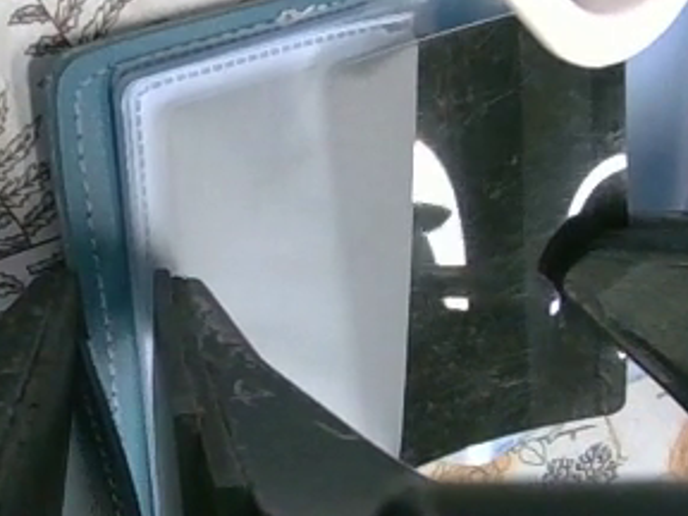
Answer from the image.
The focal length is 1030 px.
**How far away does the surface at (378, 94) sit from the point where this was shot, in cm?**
Its depth is about 16.4 centimetres.

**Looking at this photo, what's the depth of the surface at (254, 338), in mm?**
Its depth is about 167 millimetres.

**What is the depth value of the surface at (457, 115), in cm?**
17.3 centimetres.

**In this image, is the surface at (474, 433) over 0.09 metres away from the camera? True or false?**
True

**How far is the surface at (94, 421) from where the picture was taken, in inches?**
5.9 inches.

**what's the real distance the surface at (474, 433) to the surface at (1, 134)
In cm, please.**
approx 11.0 centimetres

